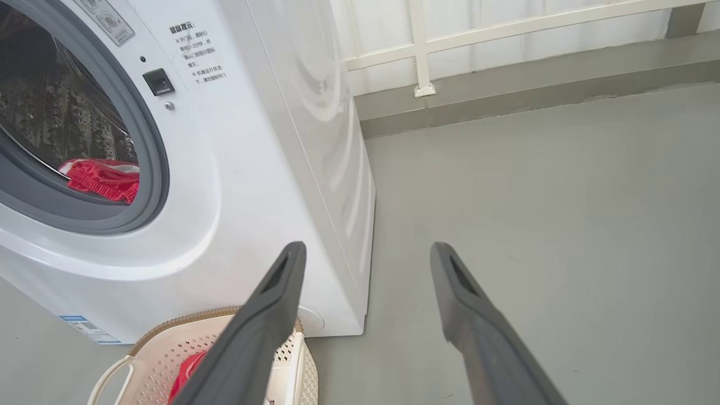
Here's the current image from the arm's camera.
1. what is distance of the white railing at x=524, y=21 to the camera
99.1 centimeters.
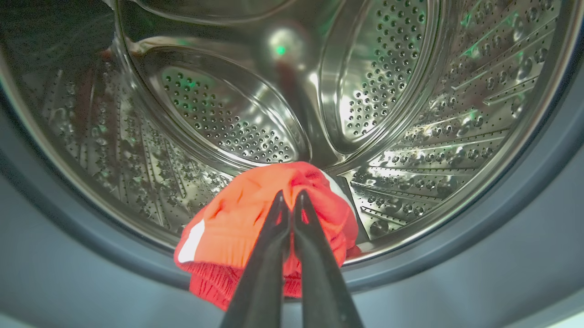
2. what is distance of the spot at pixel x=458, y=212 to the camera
14.0 centimeters.
